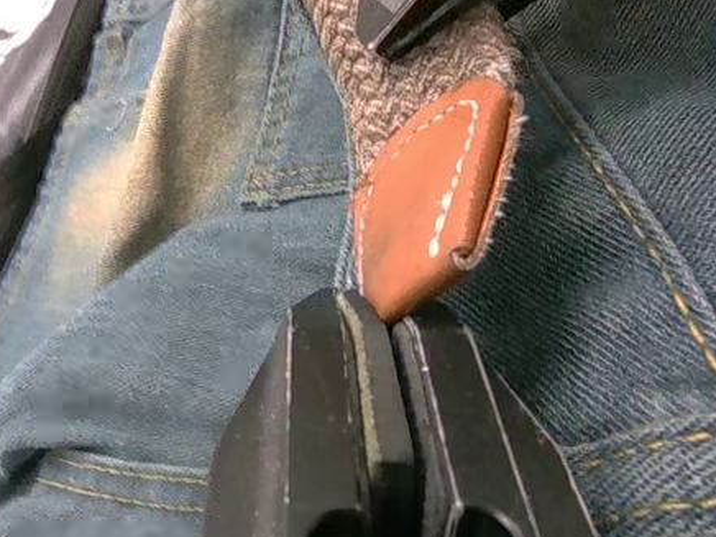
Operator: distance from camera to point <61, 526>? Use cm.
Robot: About 14.2 centimeters.
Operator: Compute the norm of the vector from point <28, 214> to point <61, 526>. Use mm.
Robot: About 180 millimeters.
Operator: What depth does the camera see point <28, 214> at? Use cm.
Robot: About 28.0 centimeters.
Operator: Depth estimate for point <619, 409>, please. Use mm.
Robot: About 89 millimeters.
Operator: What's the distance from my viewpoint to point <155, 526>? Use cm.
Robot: About 13.6 centimeters.
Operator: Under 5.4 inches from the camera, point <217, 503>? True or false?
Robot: True.
